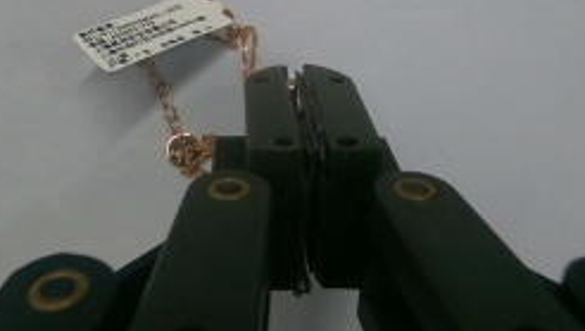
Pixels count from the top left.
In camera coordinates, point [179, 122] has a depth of 4 inches.
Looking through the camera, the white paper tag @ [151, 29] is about 4 inches away.
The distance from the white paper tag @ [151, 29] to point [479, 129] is 3 inches.
